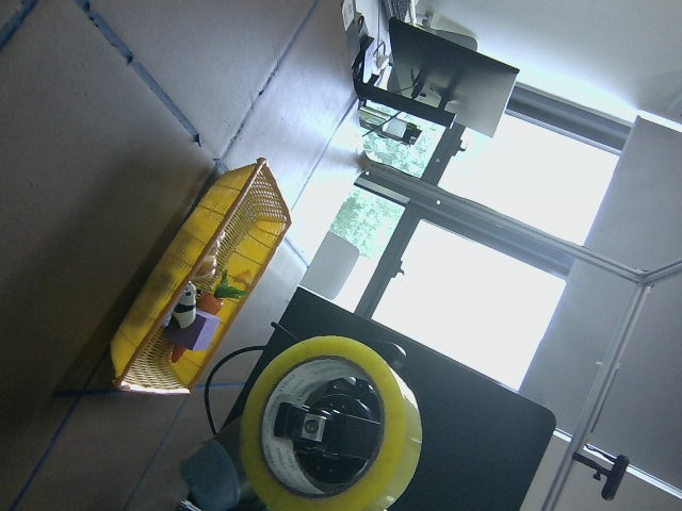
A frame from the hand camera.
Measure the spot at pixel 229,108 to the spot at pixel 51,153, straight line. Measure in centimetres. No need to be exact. 31
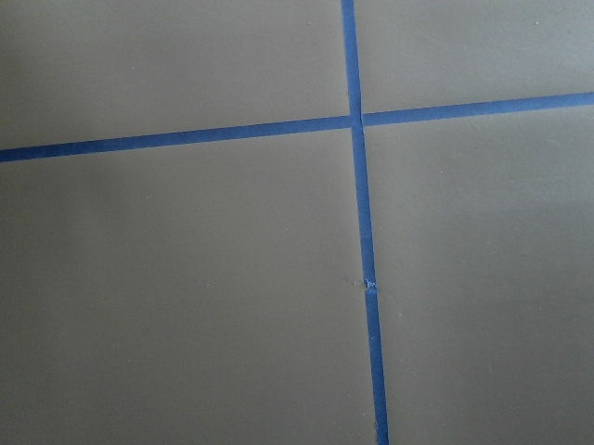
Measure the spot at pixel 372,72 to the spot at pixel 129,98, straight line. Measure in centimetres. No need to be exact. 20
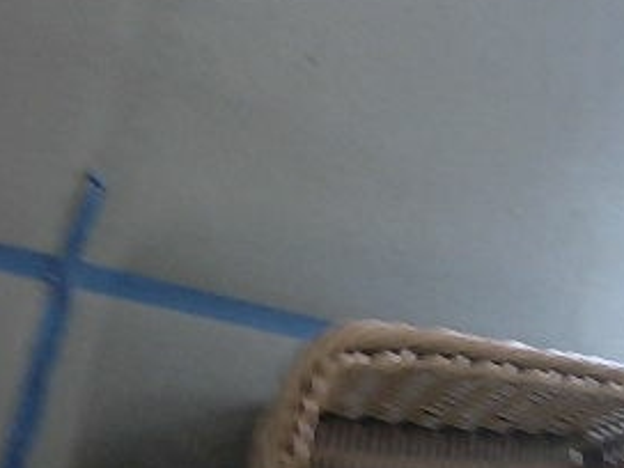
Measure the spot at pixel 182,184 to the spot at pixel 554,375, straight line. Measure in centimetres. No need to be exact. 16
